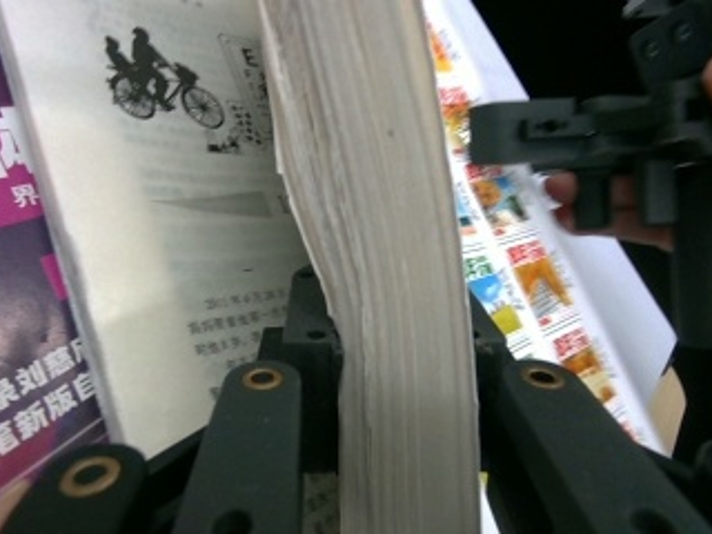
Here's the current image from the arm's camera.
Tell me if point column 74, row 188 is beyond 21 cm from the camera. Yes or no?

no

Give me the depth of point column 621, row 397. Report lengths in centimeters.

29.8 cm

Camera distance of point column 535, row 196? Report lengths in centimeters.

32.9 cm

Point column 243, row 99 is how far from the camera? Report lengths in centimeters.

15.5 cm

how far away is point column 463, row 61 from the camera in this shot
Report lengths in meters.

0.367 m

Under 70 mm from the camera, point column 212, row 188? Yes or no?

no

